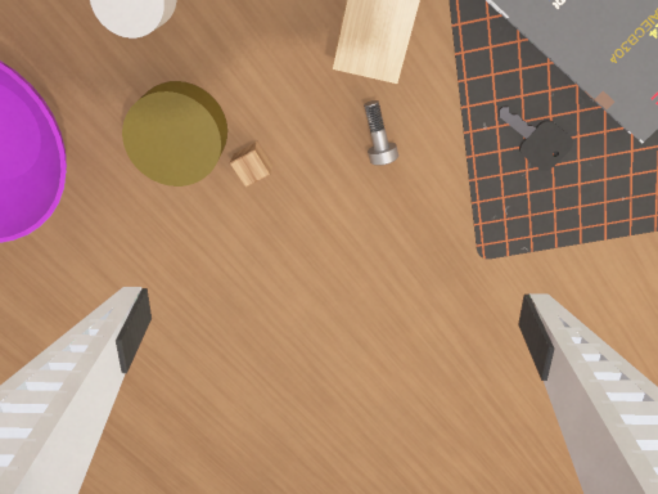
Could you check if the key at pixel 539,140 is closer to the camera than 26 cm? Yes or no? No
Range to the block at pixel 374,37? Approximately 34.7 cm
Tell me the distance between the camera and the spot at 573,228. Approximately 43.2 cm
